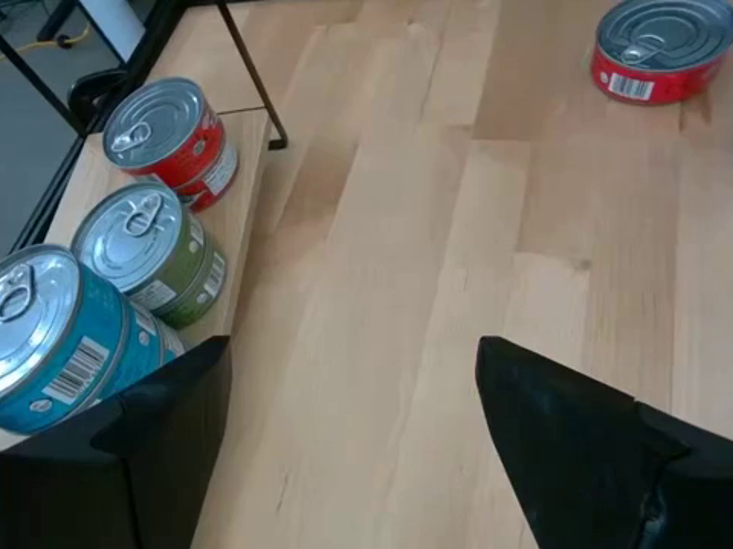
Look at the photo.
The end effector reaches the top tin @ [658, 35] with its fingertips after moving 0.248 m right, 0.100 m up and 0.299 m forward.
Relative to the gripper, the green can @ [142, 244] is on the left.
